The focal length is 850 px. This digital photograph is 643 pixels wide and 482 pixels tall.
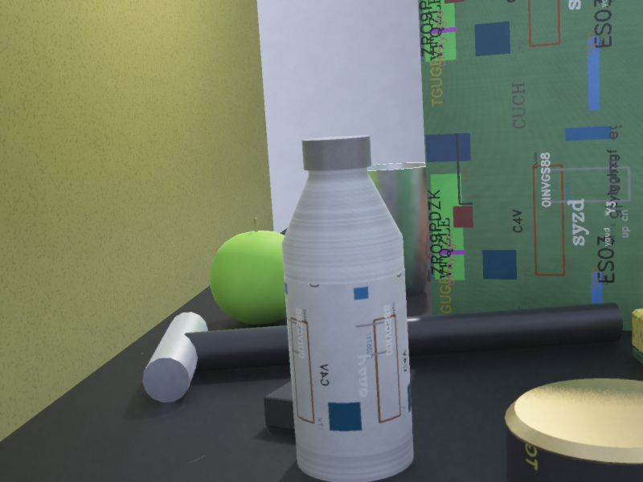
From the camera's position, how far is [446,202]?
1.977 ft

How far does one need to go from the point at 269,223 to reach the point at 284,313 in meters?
1.00

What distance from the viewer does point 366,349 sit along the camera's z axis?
0.36m

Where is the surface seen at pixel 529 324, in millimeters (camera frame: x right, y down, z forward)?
(130, 53, 535)

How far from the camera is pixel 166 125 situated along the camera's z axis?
1.08m

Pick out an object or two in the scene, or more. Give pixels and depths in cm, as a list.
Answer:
- bottle [346, 320]: 35.8 cm
- hammer [423, 335]: 53.3 cm

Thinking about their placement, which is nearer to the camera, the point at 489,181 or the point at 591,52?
the point at 591,52

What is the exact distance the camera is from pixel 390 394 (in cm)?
36.8

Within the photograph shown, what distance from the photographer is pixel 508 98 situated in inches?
22.61

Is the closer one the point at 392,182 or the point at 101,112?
the point at 392,182

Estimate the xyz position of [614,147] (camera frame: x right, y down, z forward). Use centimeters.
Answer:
(19.1, -6.1, 55.4)

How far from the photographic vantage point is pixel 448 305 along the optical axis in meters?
0.61

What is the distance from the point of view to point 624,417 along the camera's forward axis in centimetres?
33.1

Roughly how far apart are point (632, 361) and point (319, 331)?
240mm

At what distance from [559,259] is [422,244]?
152mm

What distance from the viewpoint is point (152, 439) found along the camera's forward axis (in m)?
0.43

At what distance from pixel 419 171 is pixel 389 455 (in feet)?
1.17

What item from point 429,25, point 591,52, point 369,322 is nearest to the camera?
point 369,322
